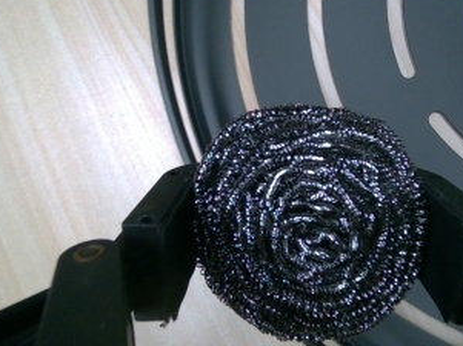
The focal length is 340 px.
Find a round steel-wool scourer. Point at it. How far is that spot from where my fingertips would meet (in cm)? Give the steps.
Where the fingertips would meet: pixel (292, 180), depth ≈ 11.2 cm
Round steel-wool scourer: pixel (313, 219), depth ≈ 6.6 cm
Ahead = object depth − fingertip depth = 6.6 − 11.2 = -4.6 cm
Right of the fingertips ≈ 0.0 cm
Down from the fingertips ≈ 0.5 cm
Straight-line distance = √(ahead² + right² + down²) = √((-4.6)² + 0.0² + 0.5²) = 4.6 cm
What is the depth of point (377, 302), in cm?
6.9
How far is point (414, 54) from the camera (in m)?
0.167
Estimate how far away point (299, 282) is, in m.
0.068
